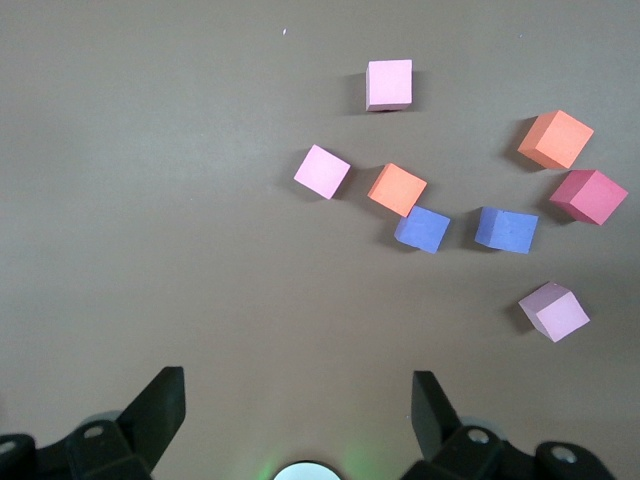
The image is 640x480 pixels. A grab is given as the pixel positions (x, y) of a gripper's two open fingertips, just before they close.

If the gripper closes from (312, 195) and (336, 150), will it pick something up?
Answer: Yes

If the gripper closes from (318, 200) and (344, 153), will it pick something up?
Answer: Yes

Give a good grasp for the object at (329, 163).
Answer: [[299, 158], [345, 186]]

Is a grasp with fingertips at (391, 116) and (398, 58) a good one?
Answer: Yes

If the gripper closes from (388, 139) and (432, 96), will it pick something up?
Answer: No

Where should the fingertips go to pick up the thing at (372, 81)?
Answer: [[359, 89], [413, 86]]

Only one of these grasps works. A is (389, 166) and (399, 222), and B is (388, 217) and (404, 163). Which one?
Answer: B

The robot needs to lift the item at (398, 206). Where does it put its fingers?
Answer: [[385, 216], [430, 183]]

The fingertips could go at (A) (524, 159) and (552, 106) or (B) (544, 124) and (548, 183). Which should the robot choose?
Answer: A

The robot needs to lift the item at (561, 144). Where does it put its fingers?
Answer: [[548, 110], [552, 171]]

